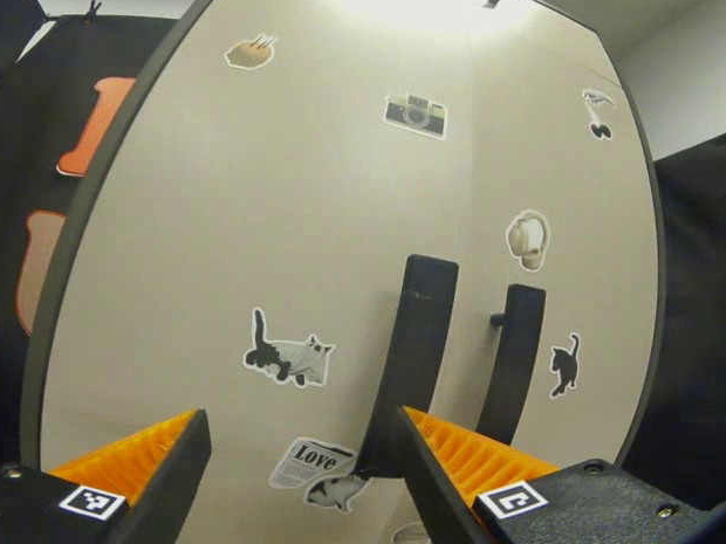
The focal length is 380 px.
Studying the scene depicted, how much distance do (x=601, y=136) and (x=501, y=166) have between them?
0.555 feet

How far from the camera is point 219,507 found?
0.191 m

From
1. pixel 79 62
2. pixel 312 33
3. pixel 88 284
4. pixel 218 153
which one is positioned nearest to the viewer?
pixel 88 284

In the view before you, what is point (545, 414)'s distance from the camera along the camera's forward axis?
255 mm

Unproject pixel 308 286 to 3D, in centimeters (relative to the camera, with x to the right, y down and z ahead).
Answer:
(-3.3, 1.0, 22.6)

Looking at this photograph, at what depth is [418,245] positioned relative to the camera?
0.812ft

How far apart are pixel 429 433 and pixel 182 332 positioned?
15.4 cm

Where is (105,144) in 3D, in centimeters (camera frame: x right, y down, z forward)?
(-18.0, -10.0, 20.4)

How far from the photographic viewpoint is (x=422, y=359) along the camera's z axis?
0.649 feet

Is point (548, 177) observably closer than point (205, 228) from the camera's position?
No

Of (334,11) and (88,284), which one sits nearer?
(88,284)

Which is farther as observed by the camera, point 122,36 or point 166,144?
point 122,36

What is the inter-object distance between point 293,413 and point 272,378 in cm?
2.9

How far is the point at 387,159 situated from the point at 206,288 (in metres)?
0.157

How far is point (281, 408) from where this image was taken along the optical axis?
212mm

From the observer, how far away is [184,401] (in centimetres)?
19.7

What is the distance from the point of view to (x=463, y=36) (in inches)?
11.90

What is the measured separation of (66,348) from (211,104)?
0.220 m

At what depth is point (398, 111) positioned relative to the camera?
26.3cm

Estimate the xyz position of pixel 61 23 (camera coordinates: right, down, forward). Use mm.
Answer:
(-842, -803, 570)

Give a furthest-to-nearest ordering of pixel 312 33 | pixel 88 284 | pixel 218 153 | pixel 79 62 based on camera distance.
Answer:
pixel 79 62, pixel 312 33, pixel 218 153, pixel 88 284

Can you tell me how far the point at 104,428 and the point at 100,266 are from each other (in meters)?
0.124

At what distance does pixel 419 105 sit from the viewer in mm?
269
